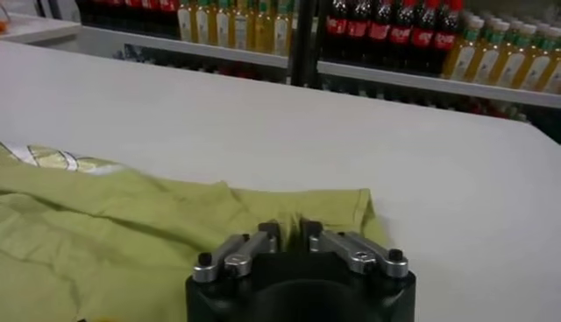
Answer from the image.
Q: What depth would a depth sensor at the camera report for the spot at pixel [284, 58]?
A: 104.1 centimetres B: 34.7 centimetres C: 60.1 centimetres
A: A
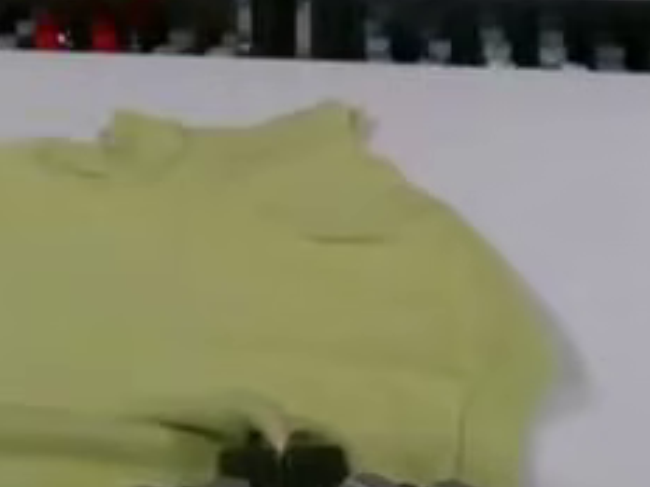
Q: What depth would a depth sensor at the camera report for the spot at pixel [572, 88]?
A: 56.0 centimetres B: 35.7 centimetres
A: A
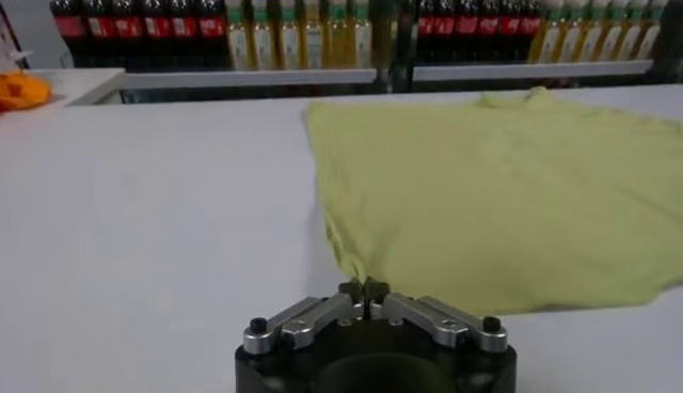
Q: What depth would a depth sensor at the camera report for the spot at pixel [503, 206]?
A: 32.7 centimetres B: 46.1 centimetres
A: A
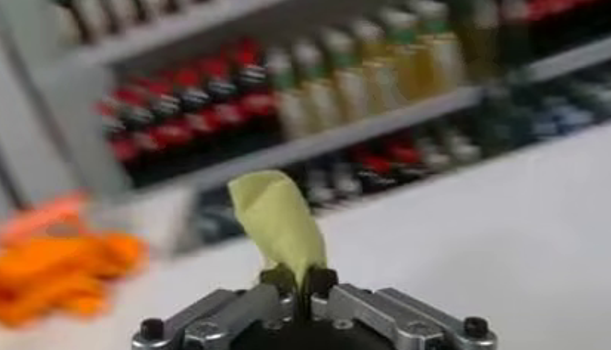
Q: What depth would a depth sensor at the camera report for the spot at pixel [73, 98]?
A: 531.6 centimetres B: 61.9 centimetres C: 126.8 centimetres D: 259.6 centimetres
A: C
